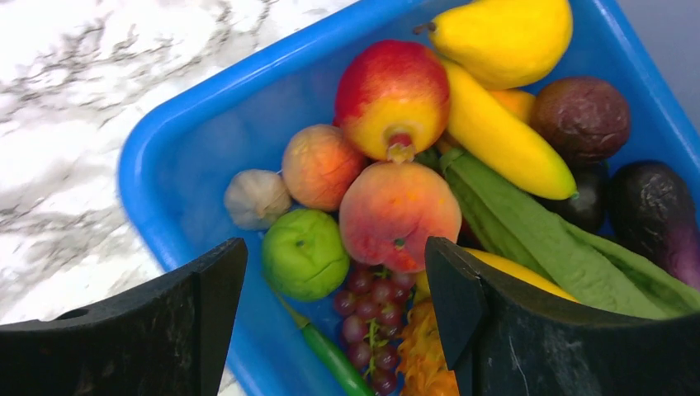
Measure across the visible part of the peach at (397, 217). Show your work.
True span: about 7.9 cm
Edge pixels: (339, 217), (461, 217)
Span in pixels = 461 - 339 = 122 px
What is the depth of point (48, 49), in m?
0.288
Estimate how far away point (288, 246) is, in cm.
23.9
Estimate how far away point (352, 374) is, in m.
0.269
